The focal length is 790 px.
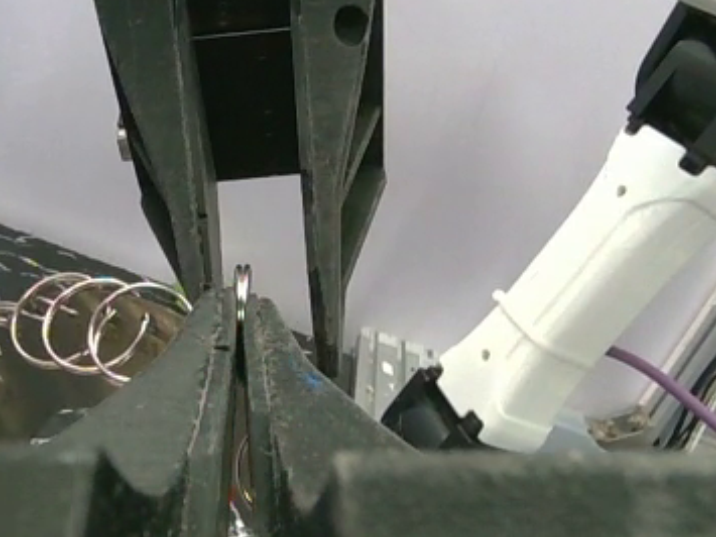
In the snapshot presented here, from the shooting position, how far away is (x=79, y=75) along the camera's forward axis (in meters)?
0.71

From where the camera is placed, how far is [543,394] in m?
0.48

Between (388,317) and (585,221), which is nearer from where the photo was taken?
(585,221)

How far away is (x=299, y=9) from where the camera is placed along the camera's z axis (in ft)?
0.62

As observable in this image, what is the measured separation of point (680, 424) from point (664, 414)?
0.02 metres

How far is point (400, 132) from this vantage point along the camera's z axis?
28.62 inches

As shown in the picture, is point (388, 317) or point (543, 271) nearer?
point (543, 271)

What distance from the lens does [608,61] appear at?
0.69m

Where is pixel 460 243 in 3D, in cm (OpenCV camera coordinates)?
(9.6, -2.5, 77.8)

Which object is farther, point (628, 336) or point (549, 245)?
point (628, 336)

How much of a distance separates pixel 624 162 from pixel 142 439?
41.2 centimetres

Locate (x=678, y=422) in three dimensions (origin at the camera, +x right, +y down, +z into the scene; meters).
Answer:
(0.302, 0.145, 0.808)

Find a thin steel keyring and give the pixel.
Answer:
[245, 279]

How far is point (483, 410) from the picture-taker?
0.48 metres

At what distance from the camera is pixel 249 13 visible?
20.2cm

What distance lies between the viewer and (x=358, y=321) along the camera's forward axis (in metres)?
0.83

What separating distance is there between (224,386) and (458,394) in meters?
0.40

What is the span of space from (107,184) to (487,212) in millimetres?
366
